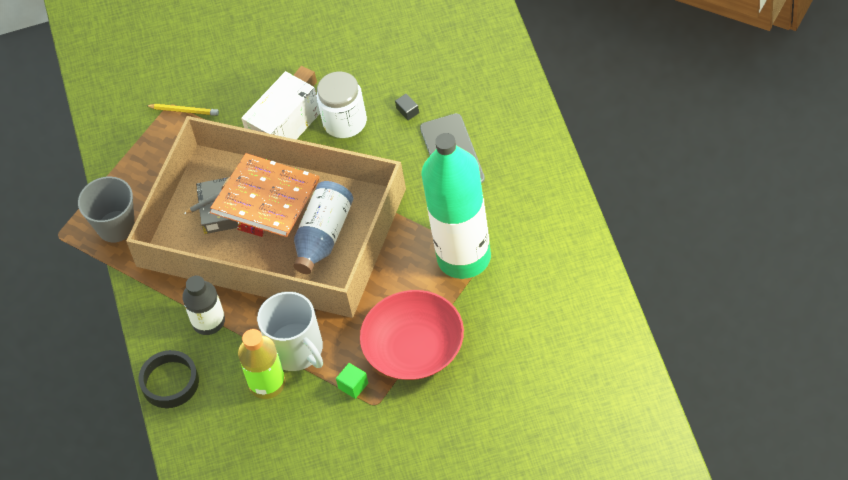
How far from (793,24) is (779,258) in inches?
23.93

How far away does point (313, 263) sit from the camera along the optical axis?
134.24 inches

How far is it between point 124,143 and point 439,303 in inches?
26.04

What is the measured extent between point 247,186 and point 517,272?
45.4 centimetres

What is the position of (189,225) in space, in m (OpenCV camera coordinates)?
(-0.387, -0.024, 3.520)

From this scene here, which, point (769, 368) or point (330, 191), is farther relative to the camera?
point (769, 368)

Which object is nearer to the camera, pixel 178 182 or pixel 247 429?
pixel 247 429

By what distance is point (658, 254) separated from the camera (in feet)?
14.546

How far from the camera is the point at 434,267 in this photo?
11.241 feet

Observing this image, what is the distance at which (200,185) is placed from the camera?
3.527 m

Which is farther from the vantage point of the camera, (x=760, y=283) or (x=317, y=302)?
(x=760, y=283)

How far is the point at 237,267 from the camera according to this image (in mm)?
3376

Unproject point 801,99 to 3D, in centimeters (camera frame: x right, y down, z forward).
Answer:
(81.8, -30.4, 461.8)

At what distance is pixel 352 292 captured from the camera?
132.16 inches

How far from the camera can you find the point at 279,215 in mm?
3371

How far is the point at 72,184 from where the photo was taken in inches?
184.88

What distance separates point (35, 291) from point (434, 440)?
1558 millimetres
